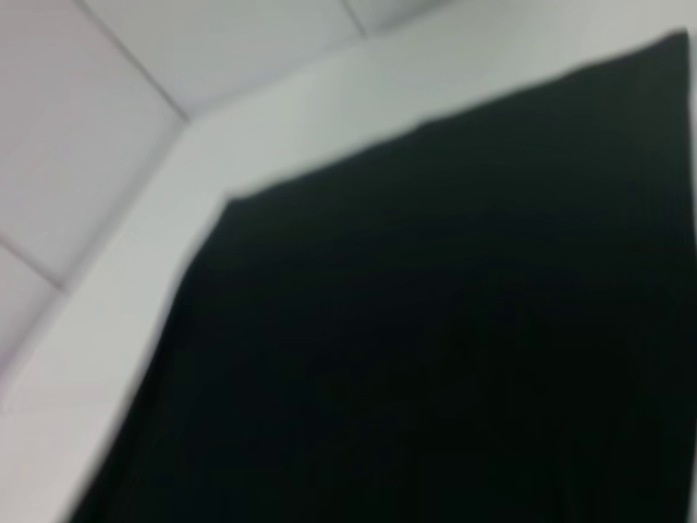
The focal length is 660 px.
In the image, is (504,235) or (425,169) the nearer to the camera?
(504,235)

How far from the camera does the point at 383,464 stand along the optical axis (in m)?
0.411

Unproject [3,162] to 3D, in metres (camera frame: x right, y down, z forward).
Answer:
(-0.490, -0.139, 0.928)

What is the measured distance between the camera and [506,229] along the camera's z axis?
49.4 cm

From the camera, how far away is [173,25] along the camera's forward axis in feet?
3.428

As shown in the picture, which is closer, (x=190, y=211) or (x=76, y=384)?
(x=76, y=384)

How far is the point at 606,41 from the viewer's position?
59.6cm

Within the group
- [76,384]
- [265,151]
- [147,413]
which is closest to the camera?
[147,413]

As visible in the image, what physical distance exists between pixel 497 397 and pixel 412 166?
0.302 metres

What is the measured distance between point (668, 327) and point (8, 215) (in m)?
0.862

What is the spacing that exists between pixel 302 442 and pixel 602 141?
315 millimetres

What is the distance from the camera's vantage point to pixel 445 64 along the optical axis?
0.757 meters

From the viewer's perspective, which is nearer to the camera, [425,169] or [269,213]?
[425,169]

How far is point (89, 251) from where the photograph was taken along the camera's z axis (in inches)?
39.91

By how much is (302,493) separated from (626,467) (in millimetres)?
206

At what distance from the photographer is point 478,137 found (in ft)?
1.989

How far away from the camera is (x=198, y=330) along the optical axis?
661mm

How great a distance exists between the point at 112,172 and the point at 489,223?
75.7cm

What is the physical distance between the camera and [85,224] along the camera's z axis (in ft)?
3.326

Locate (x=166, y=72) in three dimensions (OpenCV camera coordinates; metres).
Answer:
(-0.321, -0.323, 1.126)

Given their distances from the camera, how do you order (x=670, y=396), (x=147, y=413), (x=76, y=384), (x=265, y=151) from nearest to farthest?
(x=670, y=396) → (x=147, y=413) → (x=76, y=384) → (x=265, y=151)

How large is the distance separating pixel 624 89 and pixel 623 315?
23.0 cm

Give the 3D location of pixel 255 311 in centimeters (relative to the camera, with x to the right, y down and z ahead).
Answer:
(-9.5, 4.6, 62.4)
